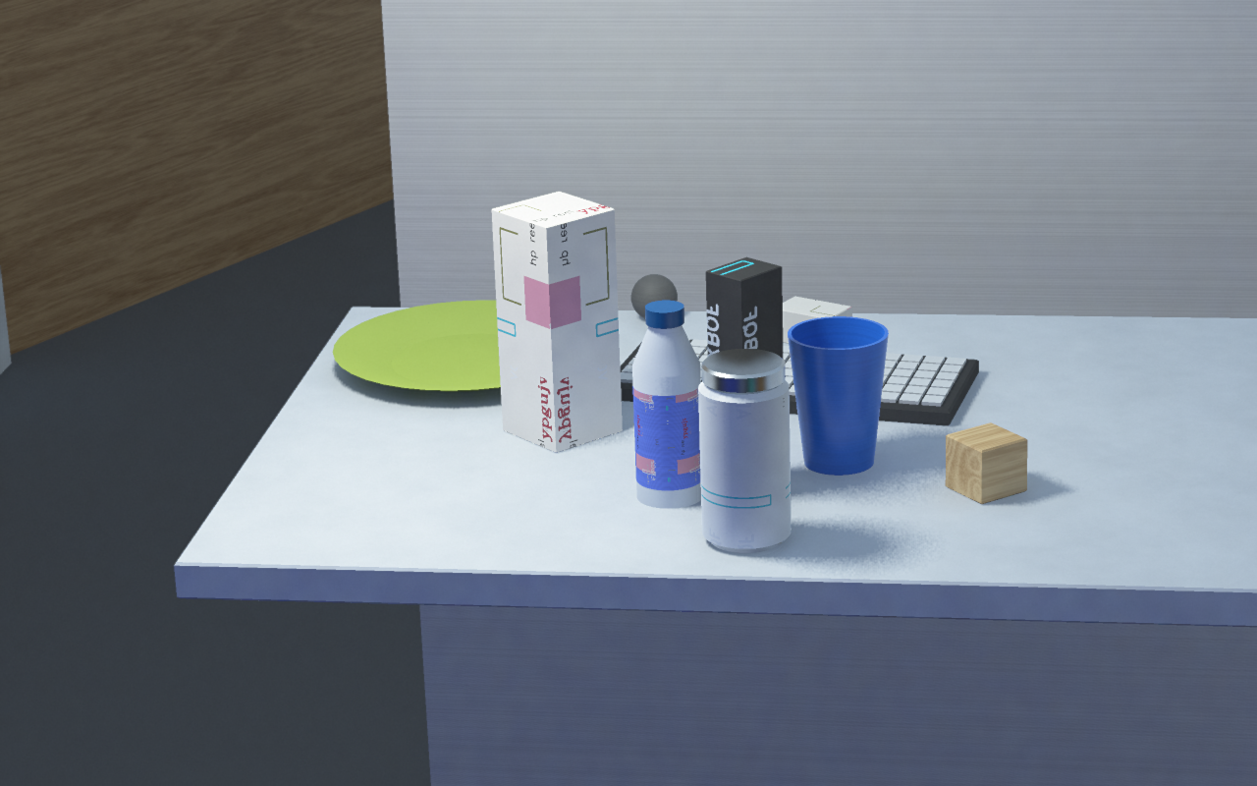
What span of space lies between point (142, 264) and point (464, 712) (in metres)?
2.67

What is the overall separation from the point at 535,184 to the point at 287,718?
1.26 meters

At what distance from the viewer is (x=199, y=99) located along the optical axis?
5.73m

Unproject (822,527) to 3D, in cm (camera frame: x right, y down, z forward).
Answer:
(14.8, 10.2, 223.5)

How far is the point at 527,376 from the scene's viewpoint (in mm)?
2400

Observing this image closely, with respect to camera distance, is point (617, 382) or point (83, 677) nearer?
point (617, 382)

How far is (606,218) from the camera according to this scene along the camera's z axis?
236.7cm

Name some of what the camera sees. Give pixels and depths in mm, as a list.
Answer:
- bottle (667, 411): 2251 mm
- ball (652, 292): 2675 mm

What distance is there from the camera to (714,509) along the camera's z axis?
2186 mm

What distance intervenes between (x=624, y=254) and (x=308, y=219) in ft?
10.39

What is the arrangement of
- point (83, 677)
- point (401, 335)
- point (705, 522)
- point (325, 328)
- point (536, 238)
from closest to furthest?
1. point (705, 522)
2. point (536, 238)
3. point (401, 335)
4. point (83, 677)
5. point (325, 328)

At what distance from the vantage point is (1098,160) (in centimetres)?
287.8

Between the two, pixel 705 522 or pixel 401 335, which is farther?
pixel 401 335

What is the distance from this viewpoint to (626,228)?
296.8 cm

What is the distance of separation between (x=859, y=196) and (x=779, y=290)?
68.2cm

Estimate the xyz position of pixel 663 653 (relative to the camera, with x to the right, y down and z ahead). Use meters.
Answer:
(0.037, 0.278, 3.129)

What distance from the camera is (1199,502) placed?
2.26 metres

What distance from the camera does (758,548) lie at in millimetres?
2187
